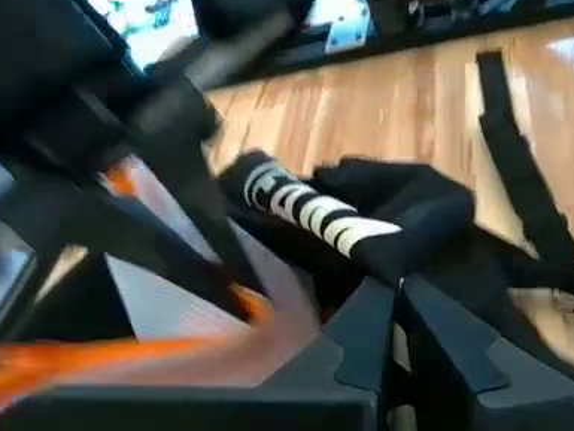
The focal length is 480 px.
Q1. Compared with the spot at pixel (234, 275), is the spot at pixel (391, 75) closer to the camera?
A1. no

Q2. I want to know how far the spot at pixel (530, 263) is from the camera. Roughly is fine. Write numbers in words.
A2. thirty-one centimetres

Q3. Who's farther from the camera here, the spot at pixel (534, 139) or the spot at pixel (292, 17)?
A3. the spot at pixel (534, 139)

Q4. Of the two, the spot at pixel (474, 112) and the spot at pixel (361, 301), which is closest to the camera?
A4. the spot at pixel (361, 301)

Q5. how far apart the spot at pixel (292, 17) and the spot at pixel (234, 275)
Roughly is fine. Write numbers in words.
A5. ten centimetres

